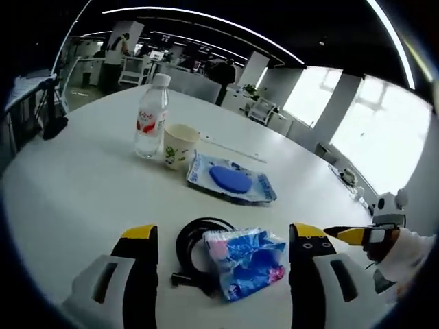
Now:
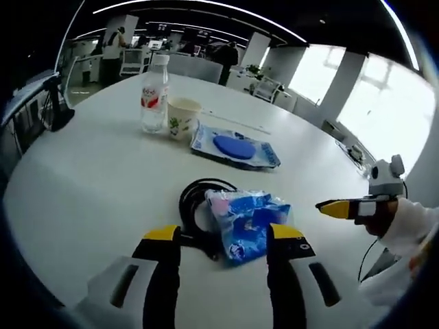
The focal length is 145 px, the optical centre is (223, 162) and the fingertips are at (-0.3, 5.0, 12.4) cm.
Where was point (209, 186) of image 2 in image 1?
[206, 225]
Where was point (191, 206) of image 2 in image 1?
[187, 245]
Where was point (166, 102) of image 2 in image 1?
[163, 128]
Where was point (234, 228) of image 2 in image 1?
[233, 273]
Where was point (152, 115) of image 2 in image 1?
[147, 140]
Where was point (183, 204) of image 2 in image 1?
[180, 243]
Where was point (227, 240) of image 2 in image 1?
[226, 282]
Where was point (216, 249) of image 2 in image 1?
[213, 288]
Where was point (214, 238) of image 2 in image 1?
[211, 277]
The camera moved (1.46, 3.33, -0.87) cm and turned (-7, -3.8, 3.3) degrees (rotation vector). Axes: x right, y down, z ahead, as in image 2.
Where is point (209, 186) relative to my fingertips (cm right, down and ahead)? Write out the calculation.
Same point in image 1: (206, 225)
Lens distortion: too large to triangulate
Depth by eye: about 22.9 cm
Right of the camera = (x - centre x) * depth / focal length = (209 - 223) * 22.9 / 145 = -2.2 cm
Down from the camera = (y - centre y) * depth / focal length = (186 - 162) * 22.9 / 145 = 3.8 cm
Offset = (right, down, depth) - fingertips = (-2.2, 3.8, 22.9) - (-0.3, 5.0, 12.4) = (-1.9, -1.2, 10.5) cm
Would closing now pinch that exact spot? no
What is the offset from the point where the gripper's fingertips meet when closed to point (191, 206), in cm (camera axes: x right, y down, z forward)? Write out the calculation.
Same point in image 1: (187, 245)
Lens distortion: too large to triangulate
Depth by eye: about 18.9 cm
Right of the camera: about -4.4 cm
Down from the camera: about 6.0 cm
Offset = (right, down, depth) - fingertips = (-4.4, 6.0, 18.9) - (-0.3, 5.0, 12.4) = (-4.1, 1.0, 6.5) cm
Would closing now pinch that exact spot? no
